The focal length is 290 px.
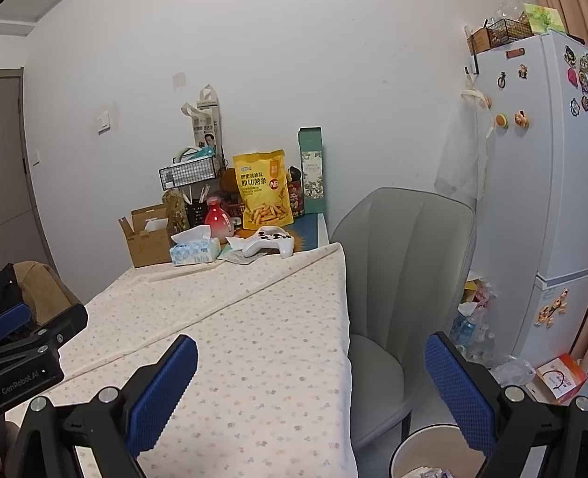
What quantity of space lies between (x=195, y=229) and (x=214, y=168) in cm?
37.8

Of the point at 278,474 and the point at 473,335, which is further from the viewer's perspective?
the point at 473,335

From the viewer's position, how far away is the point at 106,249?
143.7cm

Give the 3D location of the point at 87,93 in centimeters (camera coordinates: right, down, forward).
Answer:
(-114.9, -81.4, 112.7)

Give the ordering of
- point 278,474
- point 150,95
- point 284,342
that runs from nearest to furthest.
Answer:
point 278,474 < point 284,342 < point 150,95

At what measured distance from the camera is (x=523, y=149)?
2.437ft

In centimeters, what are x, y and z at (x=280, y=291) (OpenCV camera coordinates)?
(-3.0, 11.6, 63.3)

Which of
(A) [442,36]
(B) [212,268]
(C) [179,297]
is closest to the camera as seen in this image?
(C) [179,297]

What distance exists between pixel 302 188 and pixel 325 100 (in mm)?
393

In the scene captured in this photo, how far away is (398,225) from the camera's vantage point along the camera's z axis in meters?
0.765

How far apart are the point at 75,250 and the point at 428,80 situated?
7.168ft

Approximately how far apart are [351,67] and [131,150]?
1104mm

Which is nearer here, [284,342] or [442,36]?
[284,342]

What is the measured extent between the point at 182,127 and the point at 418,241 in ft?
3.593

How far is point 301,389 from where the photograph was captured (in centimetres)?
36.6

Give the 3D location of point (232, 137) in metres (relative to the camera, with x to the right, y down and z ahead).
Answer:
(-0.269, -0.444, 1.180)

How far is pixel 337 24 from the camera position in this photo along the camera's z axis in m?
0.971

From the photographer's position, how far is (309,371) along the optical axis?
397 millimetres

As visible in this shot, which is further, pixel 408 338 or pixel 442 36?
pixel 442 36

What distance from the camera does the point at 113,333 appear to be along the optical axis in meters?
0.527

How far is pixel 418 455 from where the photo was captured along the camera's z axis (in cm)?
55.2

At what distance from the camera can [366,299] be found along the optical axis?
0.848m

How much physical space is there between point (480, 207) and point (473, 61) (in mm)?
682
